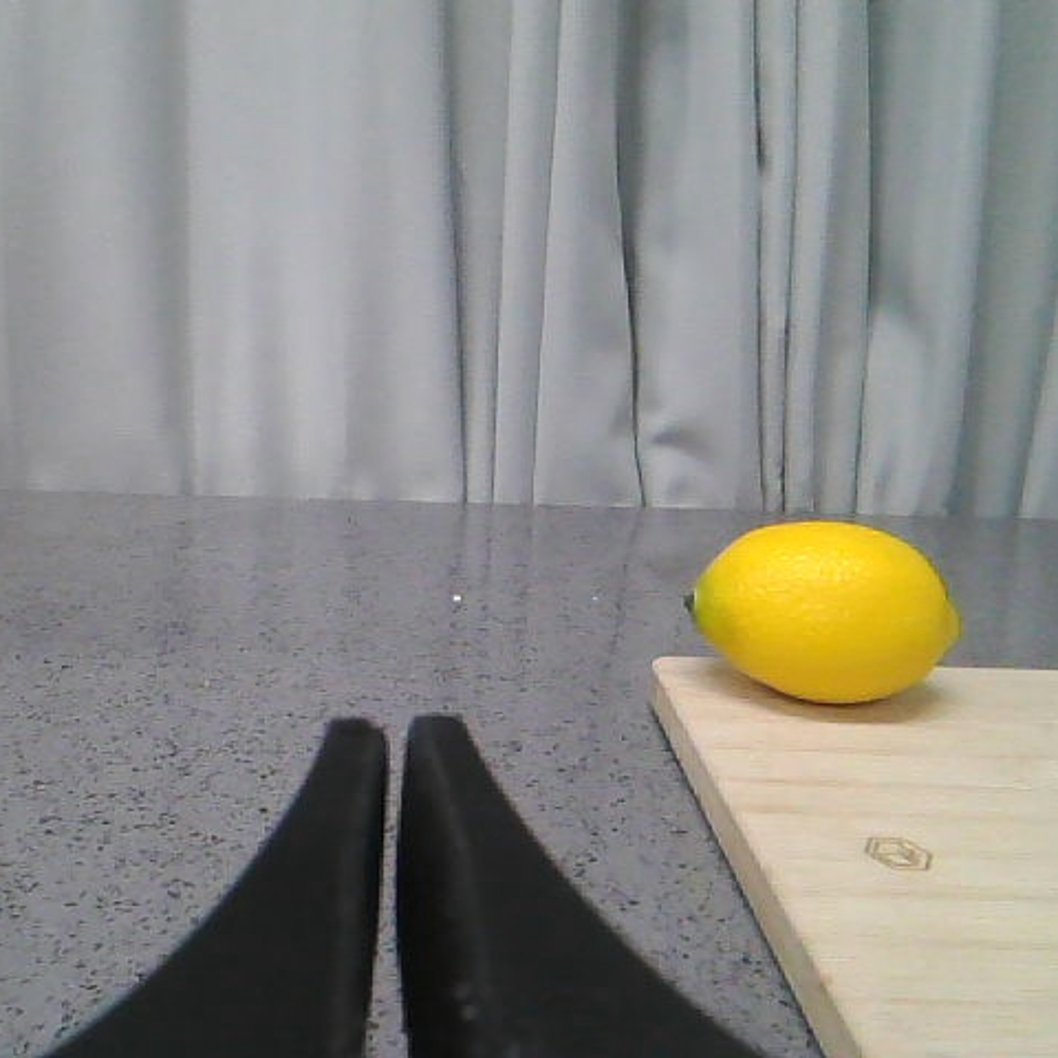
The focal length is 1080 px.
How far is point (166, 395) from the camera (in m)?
0.74
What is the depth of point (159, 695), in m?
0.43
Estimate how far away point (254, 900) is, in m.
0.08
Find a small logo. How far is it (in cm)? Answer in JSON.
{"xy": [898, 854], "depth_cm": 30.0}
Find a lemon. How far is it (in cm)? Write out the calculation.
Location: (829, 611)
Edges: (757, 679), (899, 537)
Span in the image = √((899 − 757)² + (679 − 537)²) = 201 px
True span ≈ 7.1 cm
Distance = focal length × true span ÷ span in the image = 1080 × 7.1 ÷ 201 = 38.1 cm
